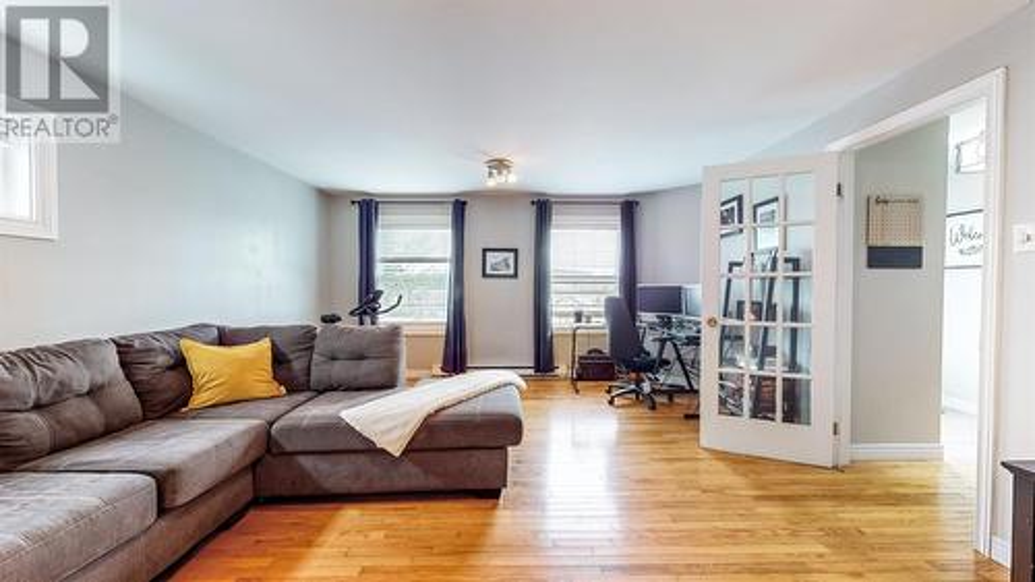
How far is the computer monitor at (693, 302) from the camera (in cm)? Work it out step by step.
Opposite edges: (692, 283), (693, 316)
Physical size ≈ 32.0 cm
Apparent size = sqrt((693 - 692)^2 + (316 - 283)^2) = 33 px
Focal length ≈ 490 px
Distance = focal length * physical size / apparent size = 490 * 32.0 / 33 = 475.2 cm
